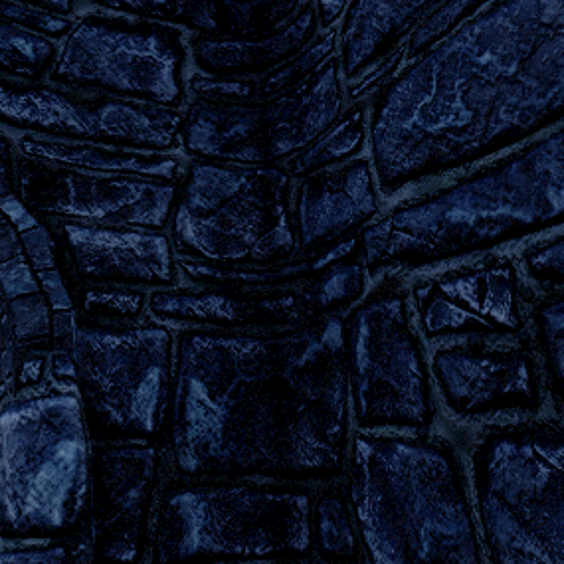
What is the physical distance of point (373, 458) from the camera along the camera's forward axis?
323 centimetres

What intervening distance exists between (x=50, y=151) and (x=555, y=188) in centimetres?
269

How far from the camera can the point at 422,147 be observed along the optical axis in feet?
10.1

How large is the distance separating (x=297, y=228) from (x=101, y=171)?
126 centimetres

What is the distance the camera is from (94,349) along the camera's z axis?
3469mm

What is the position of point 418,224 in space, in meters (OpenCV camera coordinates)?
(0.63, -0.28, 3.06)

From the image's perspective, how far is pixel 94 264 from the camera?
358cm

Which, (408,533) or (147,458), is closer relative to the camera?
(408,533)

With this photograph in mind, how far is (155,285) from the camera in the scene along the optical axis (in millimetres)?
3743

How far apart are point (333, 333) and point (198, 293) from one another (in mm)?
866

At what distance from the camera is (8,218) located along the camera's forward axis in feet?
10.8

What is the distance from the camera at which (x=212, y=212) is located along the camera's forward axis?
4.06 metres

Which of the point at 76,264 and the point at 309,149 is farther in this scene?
the point at 309,149

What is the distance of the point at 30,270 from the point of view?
10.8 feet

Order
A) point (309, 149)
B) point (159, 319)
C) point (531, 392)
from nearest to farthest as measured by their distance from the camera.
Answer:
point (531, 392)
point (159, 319)
point (309, 149)

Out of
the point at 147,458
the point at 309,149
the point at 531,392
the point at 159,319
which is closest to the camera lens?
the point at 531,392

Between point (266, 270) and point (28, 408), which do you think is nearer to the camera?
point (28, 408)

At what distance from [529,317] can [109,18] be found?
3203mm

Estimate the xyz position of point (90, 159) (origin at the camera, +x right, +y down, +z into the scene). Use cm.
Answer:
(-118, -75, 372)

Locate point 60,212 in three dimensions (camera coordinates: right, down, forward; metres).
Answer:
(-1.30, -0.41, 3.55)

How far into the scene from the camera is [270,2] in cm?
448

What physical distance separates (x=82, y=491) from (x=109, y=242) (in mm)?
1386

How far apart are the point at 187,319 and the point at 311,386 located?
83cm
